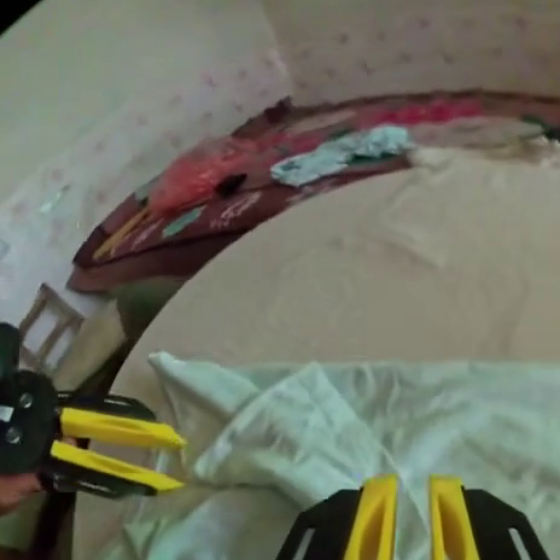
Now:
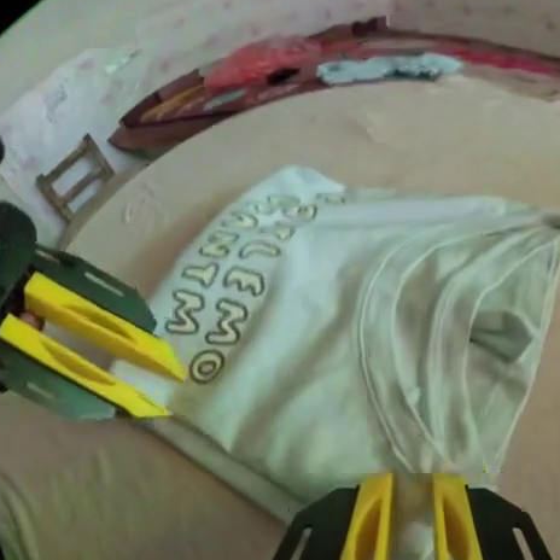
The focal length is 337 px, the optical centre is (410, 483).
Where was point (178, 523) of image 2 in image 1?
out of view
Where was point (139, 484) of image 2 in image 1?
out of view
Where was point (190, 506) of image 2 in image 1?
out of view
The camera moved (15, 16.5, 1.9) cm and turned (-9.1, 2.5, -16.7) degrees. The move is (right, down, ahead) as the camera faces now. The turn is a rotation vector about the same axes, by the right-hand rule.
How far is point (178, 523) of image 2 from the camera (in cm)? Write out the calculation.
In image 1: out of view, so can't triangulate
Depth by eye ≈ 20.5 cm
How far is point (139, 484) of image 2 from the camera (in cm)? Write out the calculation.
In image 1: out of view, so can't triangulate
Depth by eye ≈ 21.2 cm
